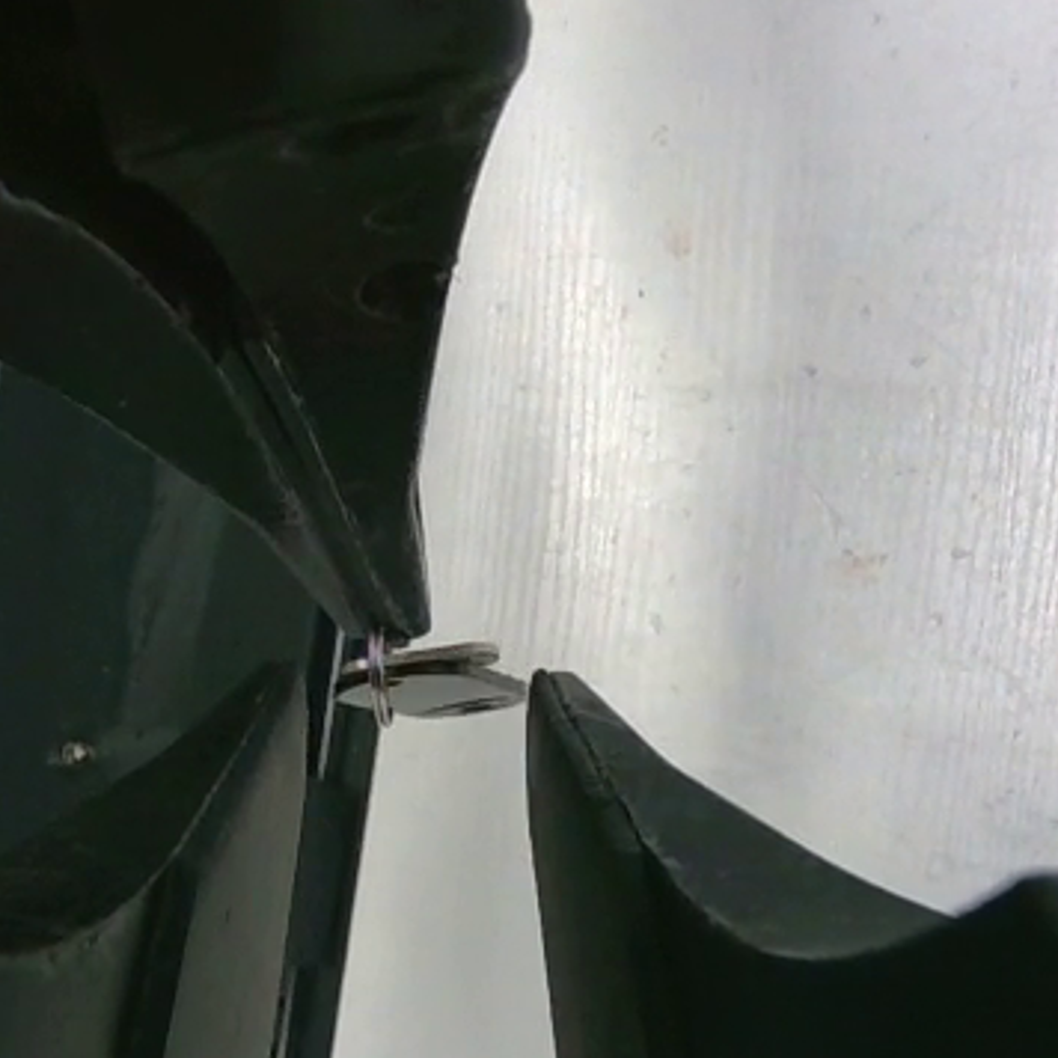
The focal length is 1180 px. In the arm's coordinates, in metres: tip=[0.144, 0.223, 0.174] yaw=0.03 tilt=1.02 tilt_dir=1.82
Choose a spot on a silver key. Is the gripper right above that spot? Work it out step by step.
Silver key: pixel (438, 682)
Spot straight below the gripper: (648, 695)
Offset right in the picture ≈ -0.005 m
Offset up in the picture ≈ 0.002 m
Picture right, in the arm's axes = (cos(yaw), sin(yaw)) = (cos(0.03), sin(0.03)) = (1.000, 0.030)
Picture up, in the arm's axes = (-sin(yaw), cos(yaw)) = (-0.030, 1.000)
Move = offset right · picture right + offset up · picture up = -0.005 · (1.000, 0.030) + 0.002 · (-0.030, 1.000) = (-0.005, 0.002) m
Target = tip + move = (0.144, 0.223) + (-0.005, 0.002) = (0.139, 0.225) m
Distance to move = √((-0.005)² + 0.002²) = 0.005 m
Lined up (within 0.02 m)? 0.005 < 0.02, so yes
